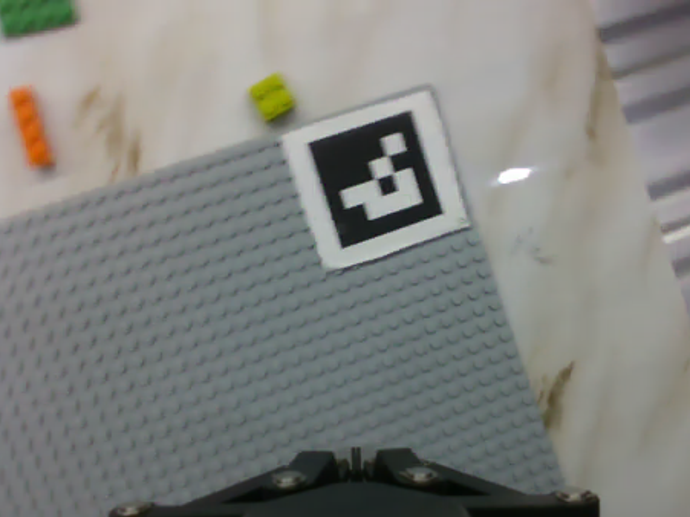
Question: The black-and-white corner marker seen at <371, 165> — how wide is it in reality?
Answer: 2.8 inches.

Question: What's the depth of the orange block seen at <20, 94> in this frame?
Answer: 11.4 inches.

